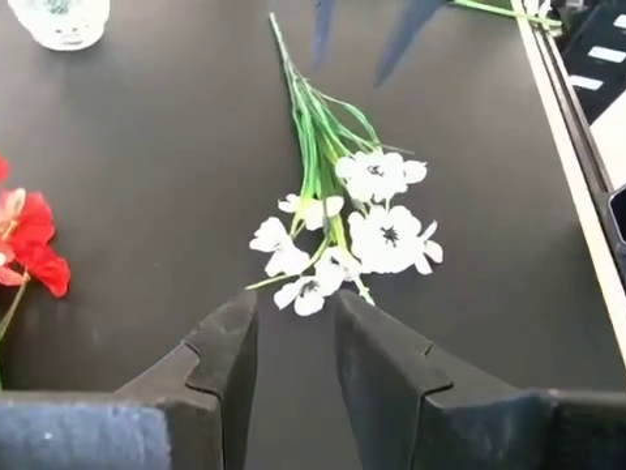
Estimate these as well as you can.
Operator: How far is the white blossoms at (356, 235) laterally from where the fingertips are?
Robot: 0.041m to the right
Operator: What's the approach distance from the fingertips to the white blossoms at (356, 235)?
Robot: 0.121m
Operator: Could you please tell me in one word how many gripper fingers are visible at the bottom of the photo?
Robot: Two
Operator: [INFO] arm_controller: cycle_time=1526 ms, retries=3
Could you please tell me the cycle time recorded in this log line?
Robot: The recorded cycle time is 1526 ms.
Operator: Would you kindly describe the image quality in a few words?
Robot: Slightly soft, with bright highlights
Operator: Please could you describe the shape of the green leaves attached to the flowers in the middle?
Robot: The green leaves are long, thin and blade-like.
